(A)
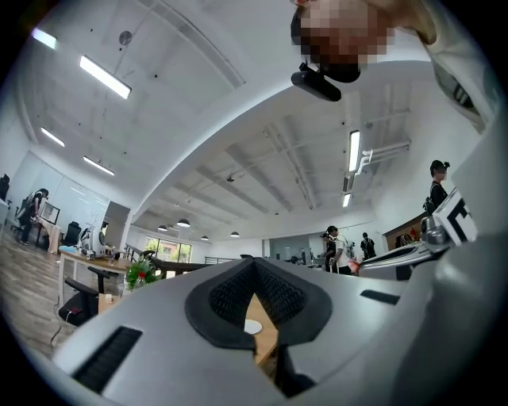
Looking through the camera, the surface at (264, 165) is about 11.5 feet away.
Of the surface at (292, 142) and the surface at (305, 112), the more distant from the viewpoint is the surface at (292, 142).
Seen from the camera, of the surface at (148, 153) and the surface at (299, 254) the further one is the surface at (299, 254).
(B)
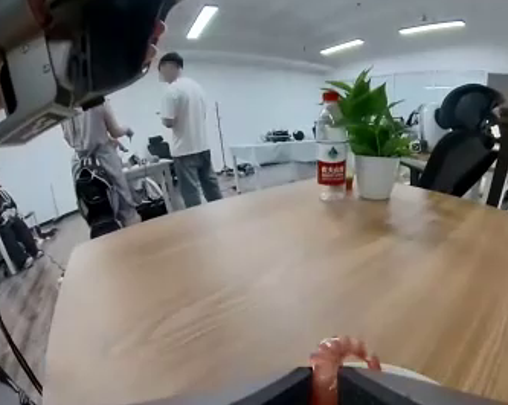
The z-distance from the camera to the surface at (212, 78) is 18.8 feet.
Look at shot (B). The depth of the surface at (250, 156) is 11.4 feet.
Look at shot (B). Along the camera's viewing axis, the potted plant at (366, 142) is 1.5 feet out.
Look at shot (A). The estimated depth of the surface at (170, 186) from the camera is 6.0 feet.
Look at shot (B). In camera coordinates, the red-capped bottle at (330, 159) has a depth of 1.6 feet.
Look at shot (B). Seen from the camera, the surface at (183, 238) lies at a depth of 1.4 feet.
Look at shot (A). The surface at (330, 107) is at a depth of 5.7 feet.
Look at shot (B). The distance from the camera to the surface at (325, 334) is 0.5 feet.
